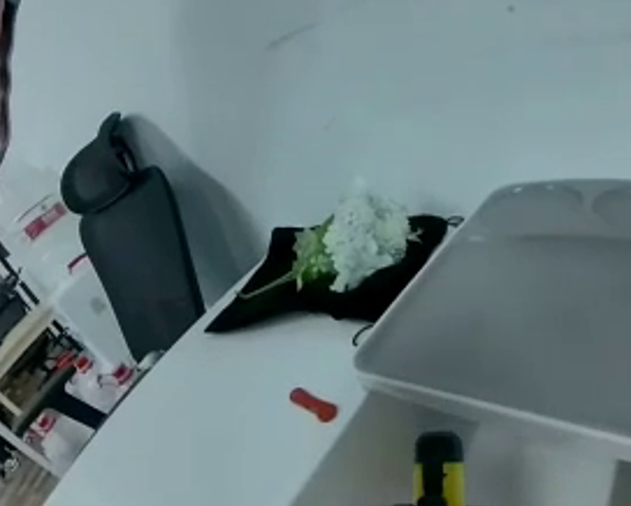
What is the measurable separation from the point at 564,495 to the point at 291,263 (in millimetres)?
487

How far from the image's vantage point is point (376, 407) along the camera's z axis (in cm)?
18.4

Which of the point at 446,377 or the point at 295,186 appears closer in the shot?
the point at 446,377

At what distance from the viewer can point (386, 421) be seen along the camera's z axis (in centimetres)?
18.6

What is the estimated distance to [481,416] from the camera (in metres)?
0.132

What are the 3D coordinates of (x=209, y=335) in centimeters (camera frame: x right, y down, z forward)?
(-15.6, 11.3, 52.4)

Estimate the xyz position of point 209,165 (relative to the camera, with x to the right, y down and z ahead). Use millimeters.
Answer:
(-211, -173, 747)

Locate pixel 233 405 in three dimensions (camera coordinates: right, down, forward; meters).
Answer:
(-0.095, 0.157, 0.369)

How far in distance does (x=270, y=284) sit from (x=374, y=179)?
21.4cm

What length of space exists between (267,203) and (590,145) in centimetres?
53.9

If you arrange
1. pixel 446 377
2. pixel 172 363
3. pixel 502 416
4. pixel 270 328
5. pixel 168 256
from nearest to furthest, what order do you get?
pixel 502 416, pixel 446 377, pixel 270 328, pixel 172 363, pixel 168 256

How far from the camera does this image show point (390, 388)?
6.84 inches

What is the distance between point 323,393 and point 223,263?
26.03 inches

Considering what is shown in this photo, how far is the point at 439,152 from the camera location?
43.4cm

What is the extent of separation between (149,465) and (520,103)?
568 millimetres

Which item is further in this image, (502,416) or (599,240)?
(599,240)

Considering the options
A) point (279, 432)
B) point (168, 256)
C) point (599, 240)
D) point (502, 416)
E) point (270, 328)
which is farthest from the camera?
point (168, 256)

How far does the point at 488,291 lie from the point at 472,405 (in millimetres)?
83

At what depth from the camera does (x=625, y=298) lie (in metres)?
0.137

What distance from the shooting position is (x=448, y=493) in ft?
0.274

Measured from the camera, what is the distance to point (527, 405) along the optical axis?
0.120 metres

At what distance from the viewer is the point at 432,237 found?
1.397 feet

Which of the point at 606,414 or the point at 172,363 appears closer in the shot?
the point at 606,414
